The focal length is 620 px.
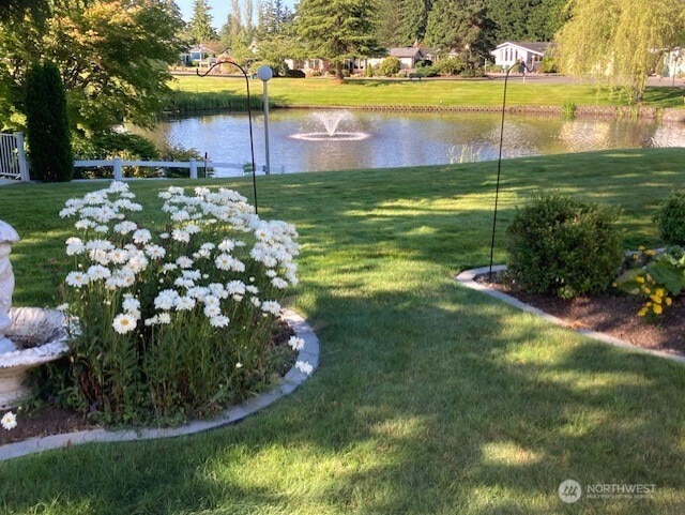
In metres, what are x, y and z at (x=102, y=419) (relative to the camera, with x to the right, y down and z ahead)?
(-1.04, 0.70, 2.69)

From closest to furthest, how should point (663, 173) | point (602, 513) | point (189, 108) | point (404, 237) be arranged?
point (602, 513) → point (404, 237) → point (663, 173) → point (189, 108)

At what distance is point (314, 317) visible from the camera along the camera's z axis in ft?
13.4

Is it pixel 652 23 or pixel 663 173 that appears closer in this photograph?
pixel 663 173

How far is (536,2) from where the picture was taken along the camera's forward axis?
208 ft

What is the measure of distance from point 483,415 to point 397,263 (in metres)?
2.54

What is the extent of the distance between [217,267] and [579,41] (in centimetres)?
2994

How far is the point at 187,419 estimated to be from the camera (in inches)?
108

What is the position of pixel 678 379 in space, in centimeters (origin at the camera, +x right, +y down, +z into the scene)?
(174, 63, 321)

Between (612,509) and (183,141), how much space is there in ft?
77.2

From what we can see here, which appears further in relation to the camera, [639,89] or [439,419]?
[639,89]

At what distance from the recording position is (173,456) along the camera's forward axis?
245 centimetres

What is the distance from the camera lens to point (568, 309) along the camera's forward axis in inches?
168

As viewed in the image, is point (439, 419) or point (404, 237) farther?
point (404, 237)

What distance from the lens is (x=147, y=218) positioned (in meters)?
6.31

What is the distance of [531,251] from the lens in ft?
14.4

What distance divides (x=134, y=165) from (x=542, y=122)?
2256cm

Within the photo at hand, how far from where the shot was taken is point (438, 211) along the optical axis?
7.46 meters

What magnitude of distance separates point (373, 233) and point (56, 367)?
3.88 metres

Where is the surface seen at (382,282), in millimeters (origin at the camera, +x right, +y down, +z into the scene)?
(306, 188, 4742)

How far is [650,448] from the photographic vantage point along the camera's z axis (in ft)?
8.40

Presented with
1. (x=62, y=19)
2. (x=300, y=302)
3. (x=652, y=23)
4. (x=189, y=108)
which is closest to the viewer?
(x=300, y=302)

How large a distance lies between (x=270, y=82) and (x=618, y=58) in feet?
96.4
